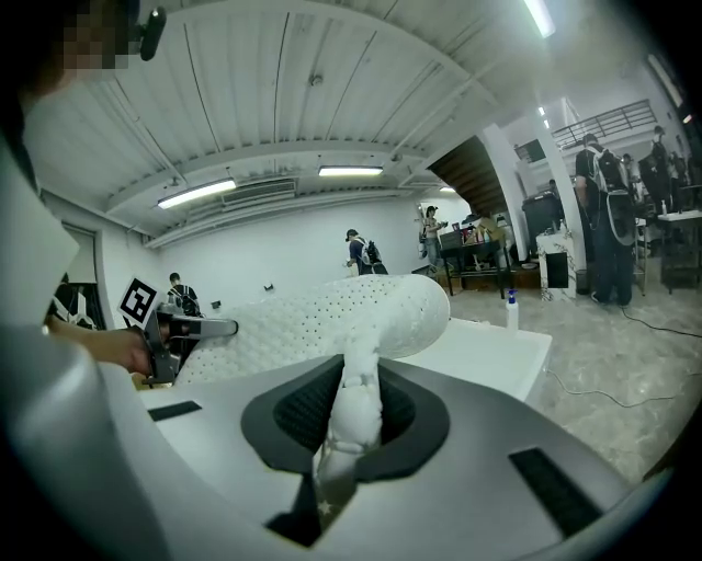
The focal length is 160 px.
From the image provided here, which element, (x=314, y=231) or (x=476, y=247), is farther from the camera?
(x=314, y=231)

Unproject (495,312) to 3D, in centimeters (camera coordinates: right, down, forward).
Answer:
(175.5, 45.9, 165.6)

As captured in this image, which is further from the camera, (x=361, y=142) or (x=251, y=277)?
(x=251, y=277)

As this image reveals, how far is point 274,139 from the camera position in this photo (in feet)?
5.935

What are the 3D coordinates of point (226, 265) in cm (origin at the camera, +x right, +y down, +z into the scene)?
(-246.0, -19.6, 277.7)

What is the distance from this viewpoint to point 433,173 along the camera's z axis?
335.7cm

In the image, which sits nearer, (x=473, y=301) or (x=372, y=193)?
(x=473, y=301)

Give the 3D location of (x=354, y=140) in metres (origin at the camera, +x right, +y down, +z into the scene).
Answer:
(0.032, -2.222, 2.289)

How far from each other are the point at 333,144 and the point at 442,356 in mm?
2914

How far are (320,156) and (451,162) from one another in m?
2.829

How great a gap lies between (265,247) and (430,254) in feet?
11.323

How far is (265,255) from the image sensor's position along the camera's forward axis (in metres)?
3.053

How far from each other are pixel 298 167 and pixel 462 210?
208.67 inches

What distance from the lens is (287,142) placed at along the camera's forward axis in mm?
1915

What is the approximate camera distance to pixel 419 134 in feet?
7.295

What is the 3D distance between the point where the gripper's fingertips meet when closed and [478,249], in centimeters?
294.7

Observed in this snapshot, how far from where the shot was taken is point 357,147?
228.5cm

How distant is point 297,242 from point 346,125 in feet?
7.469

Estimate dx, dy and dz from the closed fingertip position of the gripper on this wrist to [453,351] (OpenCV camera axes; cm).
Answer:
(46.2, 28.9, 54.0)

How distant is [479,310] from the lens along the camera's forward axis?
6.130ft

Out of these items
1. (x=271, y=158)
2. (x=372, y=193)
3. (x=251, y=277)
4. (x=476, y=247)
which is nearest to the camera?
(x=271, y=158)

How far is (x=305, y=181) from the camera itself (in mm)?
2953

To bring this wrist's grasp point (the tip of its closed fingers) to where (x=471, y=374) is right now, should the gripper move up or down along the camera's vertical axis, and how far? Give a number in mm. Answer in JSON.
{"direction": "down", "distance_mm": 317}

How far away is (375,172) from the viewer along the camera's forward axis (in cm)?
265.5

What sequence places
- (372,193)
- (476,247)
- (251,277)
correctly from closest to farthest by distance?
(476,247)
(251,277)
(372,193)

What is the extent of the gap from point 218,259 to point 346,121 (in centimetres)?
326.3

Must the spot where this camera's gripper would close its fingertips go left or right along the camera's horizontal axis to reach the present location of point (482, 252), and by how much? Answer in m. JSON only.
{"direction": "right", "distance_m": 2.029}
